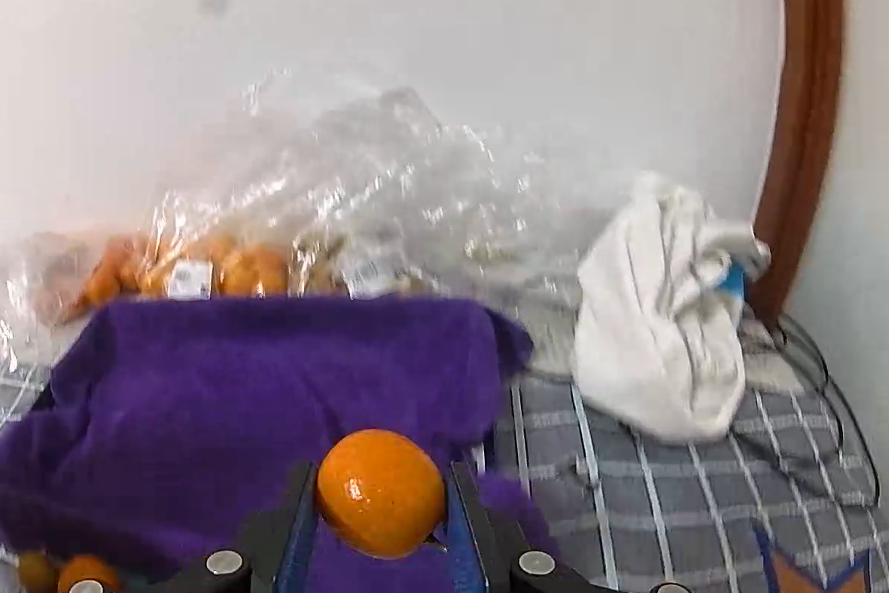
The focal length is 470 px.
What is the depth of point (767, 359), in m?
0.32
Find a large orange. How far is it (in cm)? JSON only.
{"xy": [380, 492], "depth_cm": 10.5}
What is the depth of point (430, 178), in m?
0.38
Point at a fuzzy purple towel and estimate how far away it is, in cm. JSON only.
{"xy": [172, 424], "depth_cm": 30.4}
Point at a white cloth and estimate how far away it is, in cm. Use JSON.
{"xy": [656, 356], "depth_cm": 24.2}
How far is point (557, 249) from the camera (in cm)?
39.1
